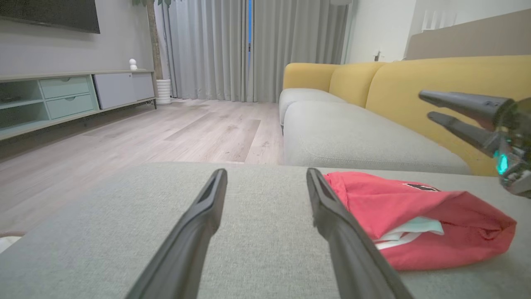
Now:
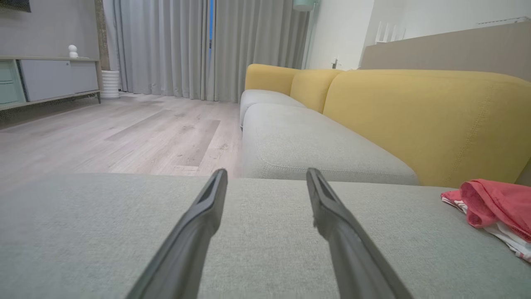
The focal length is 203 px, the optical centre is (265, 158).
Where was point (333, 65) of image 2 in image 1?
[376, 58]
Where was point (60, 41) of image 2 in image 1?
[123, 56]
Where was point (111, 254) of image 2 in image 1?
hidden
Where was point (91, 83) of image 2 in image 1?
[148, 91]
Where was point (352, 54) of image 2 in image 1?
[396, 45]
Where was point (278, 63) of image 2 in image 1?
[317, 60]
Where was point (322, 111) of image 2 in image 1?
[364, 106]
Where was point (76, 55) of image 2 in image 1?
[135, 68]
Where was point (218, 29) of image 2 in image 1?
[257, 33]
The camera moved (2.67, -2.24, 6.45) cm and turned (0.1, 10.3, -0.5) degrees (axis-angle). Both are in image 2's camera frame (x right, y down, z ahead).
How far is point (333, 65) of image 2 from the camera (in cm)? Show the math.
In image 1: (376, 58)
Lens distortion: small
Without the rotation = (376, 58) rotated by (-0.1, -10.3, 0.5) degrees = (333, 67)
Parallax in y = 67 - 65 = 2 px, too small to triangulate
Depth by eye ≈ 215.1 cm
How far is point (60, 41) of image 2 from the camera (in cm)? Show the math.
In image 1: (123, 56)
Lens distortion: too large to triangulate
Depth by eye ≈ 200.2 cm
